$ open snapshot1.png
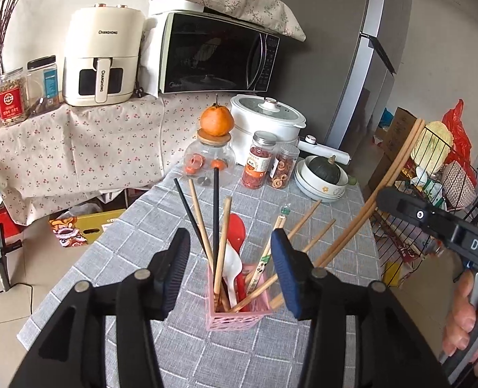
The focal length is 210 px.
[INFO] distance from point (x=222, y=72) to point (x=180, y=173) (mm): 362
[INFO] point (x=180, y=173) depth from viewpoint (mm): 540
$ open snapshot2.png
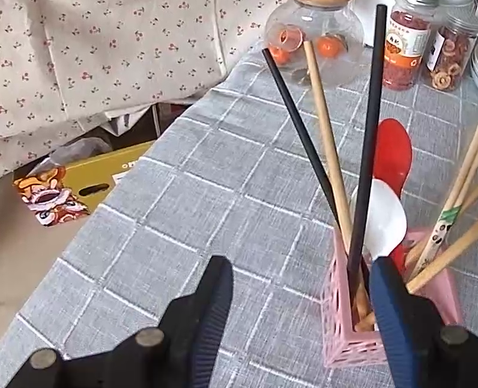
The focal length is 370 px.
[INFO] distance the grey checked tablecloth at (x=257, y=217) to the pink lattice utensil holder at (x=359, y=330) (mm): 174
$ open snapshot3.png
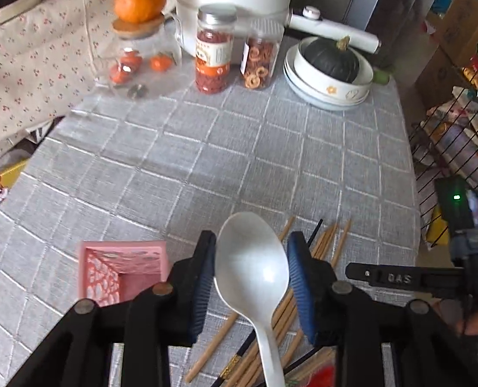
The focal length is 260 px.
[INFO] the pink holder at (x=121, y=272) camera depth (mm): 259
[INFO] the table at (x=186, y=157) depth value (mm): 356
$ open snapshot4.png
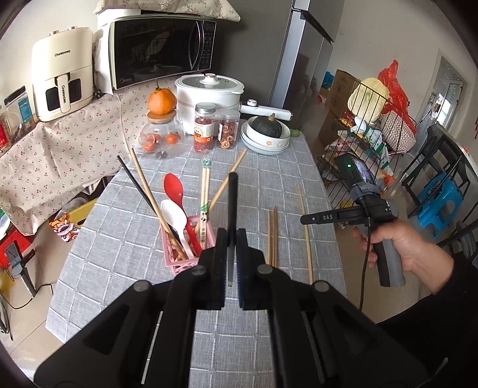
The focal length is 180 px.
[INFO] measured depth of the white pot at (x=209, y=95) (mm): 483
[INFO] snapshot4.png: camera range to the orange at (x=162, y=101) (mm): 402
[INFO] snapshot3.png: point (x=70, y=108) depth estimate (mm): 497
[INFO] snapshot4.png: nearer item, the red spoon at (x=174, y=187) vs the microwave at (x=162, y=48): red spoon
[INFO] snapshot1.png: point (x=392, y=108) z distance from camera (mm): 2174
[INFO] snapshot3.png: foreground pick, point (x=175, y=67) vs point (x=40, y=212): point (x=40, y=212)
